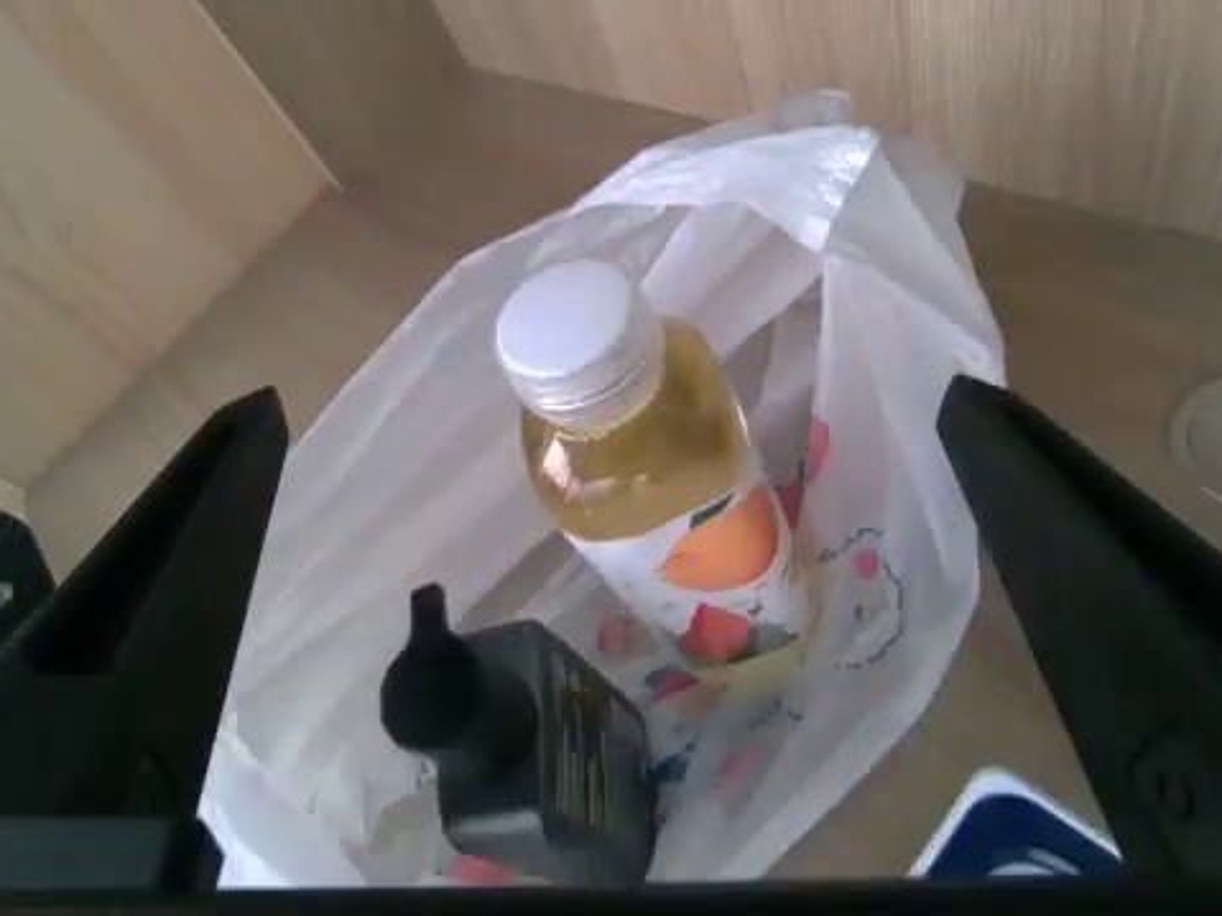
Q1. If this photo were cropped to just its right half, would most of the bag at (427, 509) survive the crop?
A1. no

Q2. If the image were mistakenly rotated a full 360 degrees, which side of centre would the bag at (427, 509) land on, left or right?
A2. left

